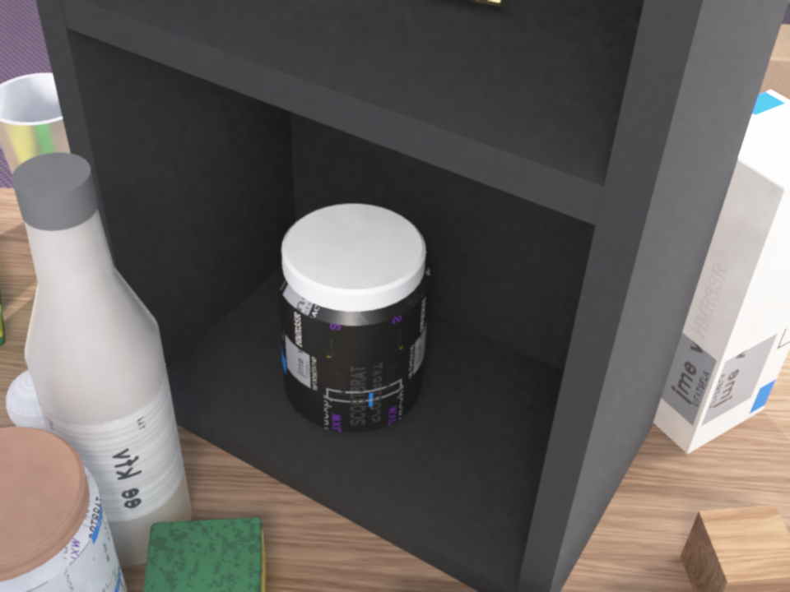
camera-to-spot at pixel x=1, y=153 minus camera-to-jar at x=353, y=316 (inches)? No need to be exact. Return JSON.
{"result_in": 65}

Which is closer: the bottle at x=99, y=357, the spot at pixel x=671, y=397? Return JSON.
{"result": "bottle at x=99, y=357"}

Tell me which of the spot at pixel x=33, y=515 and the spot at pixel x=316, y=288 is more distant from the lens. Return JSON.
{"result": "spot at pixel x=316, y=288"}

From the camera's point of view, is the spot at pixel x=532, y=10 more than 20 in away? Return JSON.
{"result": false}

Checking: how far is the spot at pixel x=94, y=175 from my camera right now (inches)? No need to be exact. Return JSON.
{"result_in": 19}

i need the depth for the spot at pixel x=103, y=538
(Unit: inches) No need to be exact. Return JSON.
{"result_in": 17}

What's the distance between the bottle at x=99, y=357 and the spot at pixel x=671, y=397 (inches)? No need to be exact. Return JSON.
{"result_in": 13}

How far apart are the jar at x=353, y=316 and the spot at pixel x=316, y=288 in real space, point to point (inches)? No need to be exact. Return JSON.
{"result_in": 1}

